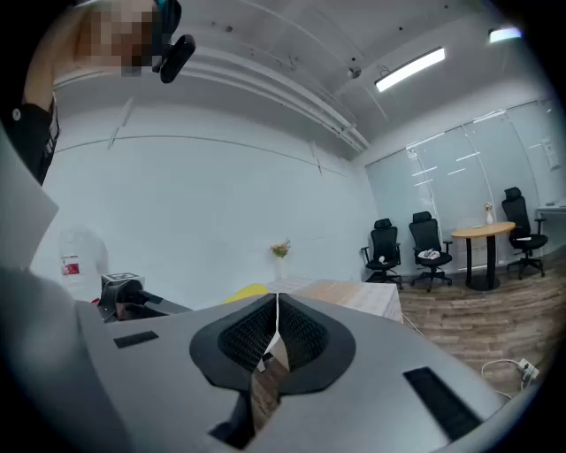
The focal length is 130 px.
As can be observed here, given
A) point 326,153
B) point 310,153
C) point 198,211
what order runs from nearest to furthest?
point 198,211
point 310,153
point 326,153

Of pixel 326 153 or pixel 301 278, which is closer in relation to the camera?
pixel 301 278

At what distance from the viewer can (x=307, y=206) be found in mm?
1625

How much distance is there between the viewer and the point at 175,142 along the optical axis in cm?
90.8

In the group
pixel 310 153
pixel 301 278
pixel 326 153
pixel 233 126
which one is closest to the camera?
pixel 301 278

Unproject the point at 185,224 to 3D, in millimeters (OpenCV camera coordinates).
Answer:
(-722, -21, 888)

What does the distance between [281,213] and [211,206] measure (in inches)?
26.83

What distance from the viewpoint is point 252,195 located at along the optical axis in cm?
124.3

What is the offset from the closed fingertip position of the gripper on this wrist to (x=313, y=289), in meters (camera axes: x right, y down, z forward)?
(0.221, 0.359, 0.715)

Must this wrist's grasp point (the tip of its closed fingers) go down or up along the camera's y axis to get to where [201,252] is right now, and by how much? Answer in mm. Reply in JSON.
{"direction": "down", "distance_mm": 139}

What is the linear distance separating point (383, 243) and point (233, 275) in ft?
8.282

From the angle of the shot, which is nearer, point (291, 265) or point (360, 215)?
point (291, 265)

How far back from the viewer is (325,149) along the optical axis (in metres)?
2.257

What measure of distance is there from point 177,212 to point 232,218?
439 millimetres

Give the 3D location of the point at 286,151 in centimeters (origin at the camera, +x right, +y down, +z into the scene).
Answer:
(8.1, -100.5, 164.8)

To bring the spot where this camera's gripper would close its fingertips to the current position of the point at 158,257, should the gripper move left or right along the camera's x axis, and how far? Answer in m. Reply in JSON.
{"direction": "left", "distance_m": 0.855}

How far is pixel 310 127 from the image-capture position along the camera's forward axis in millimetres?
2186

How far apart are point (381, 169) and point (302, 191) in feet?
6.627

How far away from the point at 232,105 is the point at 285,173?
1.174 metres

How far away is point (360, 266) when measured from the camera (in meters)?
2.111

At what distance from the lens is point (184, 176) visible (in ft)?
3.049

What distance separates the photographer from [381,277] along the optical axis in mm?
2151

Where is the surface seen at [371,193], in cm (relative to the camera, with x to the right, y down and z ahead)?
(190.4, -70.7, 245.1)

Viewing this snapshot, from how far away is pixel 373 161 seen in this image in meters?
2.330

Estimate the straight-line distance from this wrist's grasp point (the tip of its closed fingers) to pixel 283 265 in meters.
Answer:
1.156

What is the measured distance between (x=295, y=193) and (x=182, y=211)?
1.179 meters

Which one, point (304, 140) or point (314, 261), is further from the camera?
point (304, 140)
